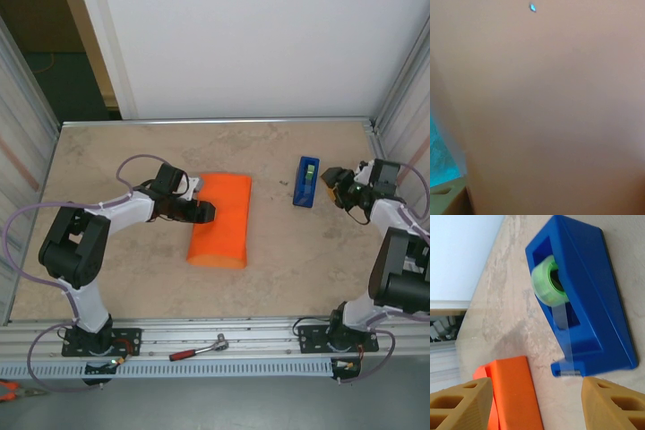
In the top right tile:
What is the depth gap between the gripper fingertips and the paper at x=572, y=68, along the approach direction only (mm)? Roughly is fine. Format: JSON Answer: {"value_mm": 23}
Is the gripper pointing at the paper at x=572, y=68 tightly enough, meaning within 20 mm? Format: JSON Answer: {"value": false}
